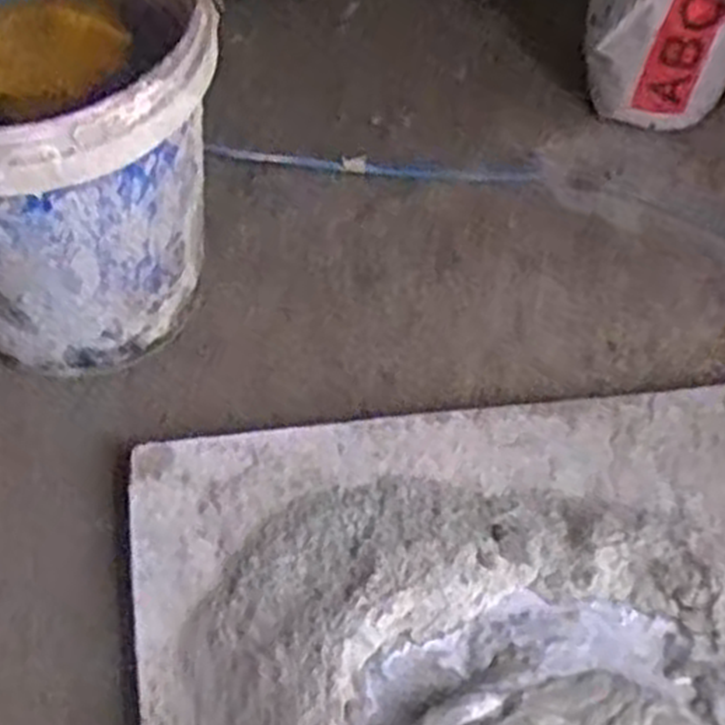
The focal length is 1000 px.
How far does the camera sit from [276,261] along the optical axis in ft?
3.274

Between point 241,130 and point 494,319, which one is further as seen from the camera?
point 241,130

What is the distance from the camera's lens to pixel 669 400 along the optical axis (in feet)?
3.046

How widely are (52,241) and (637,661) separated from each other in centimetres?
55.1

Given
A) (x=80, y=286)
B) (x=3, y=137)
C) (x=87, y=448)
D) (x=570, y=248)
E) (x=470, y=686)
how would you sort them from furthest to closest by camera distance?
(x=570, y=248), (x=87, y=448), (x=80, y=286), (x=470, y=686), (x=3, y=137)

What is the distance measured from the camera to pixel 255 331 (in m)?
0.957

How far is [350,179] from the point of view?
1093mm

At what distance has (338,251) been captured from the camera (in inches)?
40.49

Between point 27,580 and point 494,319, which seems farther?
point 494,319

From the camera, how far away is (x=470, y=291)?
1.012 meters

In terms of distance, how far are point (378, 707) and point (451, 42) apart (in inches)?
31.30

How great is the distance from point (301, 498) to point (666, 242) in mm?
489

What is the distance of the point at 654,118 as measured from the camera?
3.768 feet

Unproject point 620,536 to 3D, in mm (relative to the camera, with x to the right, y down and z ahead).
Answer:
(200, 138, 800)

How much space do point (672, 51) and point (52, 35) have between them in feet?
2.019

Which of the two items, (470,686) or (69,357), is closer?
(470,686)

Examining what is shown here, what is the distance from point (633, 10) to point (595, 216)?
205 millimetres

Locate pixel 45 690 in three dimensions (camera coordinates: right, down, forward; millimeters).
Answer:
(-257, 267, 770)

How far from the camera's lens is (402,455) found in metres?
0.879

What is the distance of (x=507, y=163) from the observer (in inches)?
44.58

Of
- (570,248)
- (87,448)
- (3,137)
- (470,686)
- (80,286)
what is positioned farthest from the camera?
(570,248)

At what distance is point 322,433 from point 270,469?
5.8 cm

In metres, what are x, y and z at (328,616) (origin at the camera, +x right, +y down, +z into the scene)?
(-0.026, 0.191, 0.736)
